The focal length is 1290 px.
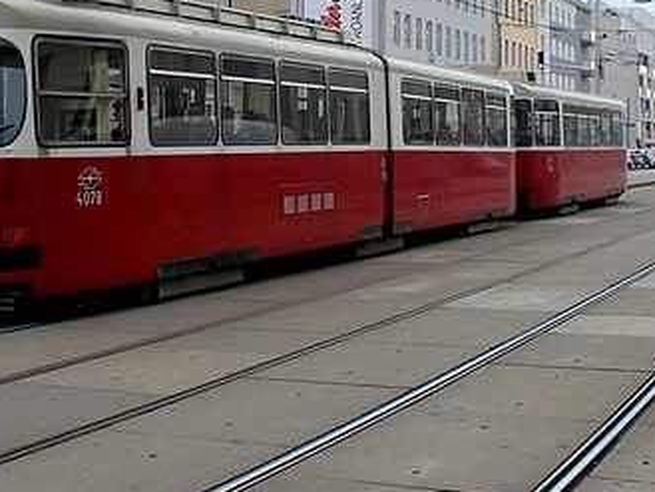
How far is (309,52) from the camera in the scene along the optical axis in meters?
17.1

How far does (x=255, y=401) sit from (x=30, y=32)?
191 inches

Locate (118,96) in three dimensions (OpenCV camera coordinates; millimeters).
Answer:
(-2094, -1495, 12829)

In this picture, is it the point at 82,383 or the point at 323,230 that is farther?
the point at 323,230

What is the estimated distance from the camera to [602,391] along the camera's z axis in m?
9.07

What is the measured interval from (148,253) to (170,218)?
52 centimetres

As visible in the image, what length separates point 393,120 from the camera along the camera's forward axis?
19.9 metres

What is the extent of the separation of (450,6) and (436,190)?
188 ft

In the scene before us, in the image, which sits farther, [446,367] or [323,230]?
[323,230]

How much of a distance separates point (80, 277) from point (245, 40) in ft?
13.9

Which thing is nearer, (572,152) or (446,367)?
(446,367)

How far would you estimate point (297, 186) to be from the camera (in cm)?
1667

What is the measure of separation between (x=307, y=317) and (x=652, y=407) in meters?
4.74

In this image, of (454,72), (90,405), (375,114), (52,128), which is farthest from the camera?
(454,72)

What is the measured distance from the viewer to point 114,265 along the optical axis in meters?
12.9

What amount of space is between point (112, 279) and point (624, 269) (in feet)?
24.8

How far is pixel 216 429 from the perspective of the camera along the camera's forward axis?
7783mm

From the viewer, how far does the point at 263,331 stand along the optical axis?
11835mm

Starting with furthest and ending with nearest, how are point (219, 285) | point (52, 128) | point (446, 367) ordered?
point (219, 285) → point (52, 128) → point (446, 367)

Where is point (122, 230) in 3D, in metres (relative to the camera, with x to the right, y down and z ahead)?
(-2.06, -0.16, 12.93)

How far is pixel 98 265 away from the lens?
499 inches

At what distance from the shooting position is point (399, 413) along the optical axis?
8.26 meters

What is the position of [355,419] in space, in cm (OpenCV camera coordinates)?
(17, 106, 806)
